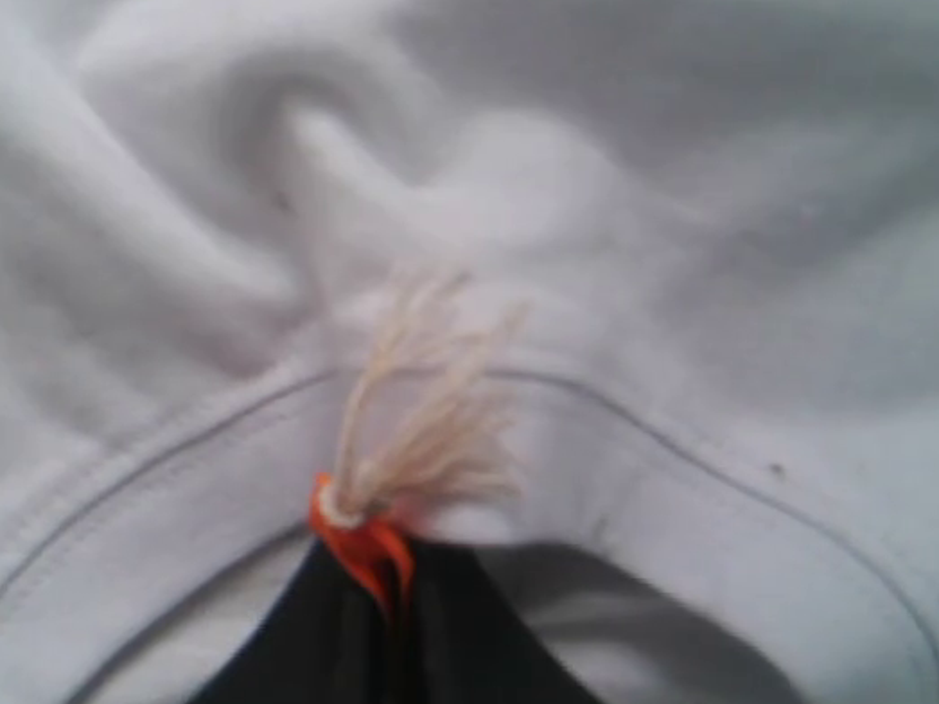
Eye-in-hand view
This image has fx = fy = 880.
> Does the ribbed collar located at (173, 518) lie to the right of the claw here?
nope
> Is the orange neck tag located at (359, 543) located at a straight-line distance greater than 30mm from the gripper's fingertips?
nope
